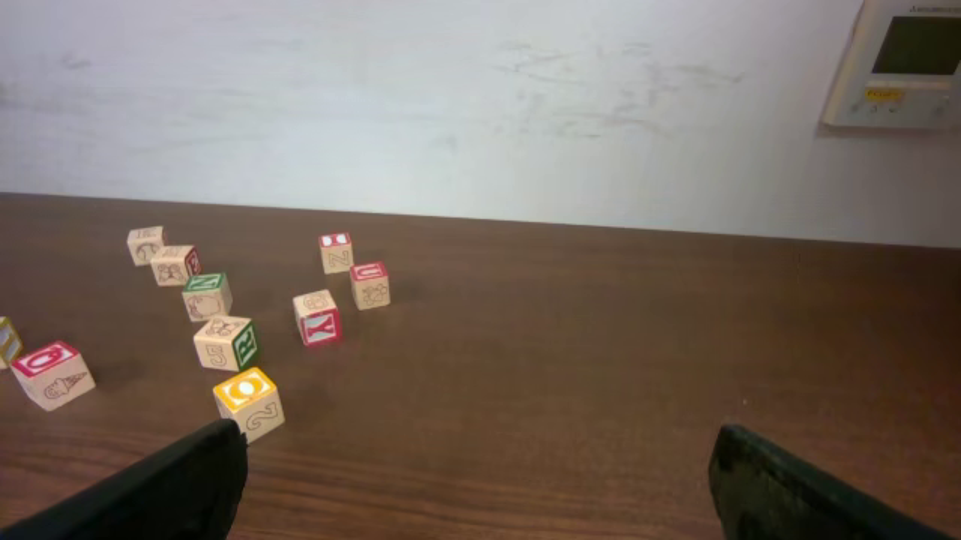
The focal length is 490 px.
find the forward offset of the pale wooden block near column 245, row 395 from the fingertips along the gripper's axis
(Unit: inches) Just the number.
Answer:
6.7
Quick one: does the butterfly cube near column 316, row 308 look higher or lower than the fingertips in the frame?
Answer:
Higher.
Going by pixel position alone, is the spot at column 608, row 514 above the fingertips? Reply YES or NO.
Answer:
NO.
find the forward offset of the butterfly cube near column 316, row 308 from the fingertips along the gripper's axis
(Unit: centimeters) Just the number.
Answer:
26.7
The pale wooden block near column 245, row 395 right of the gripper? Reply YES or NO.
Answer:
NO.
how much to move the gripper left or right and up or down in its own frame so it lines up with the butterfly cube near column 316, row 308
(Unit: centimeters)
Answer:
left by 12.9, down by 11.9
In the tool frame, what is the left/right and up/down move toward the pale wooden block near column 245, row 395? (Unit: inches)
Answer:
left by 5.7, down by 5.0
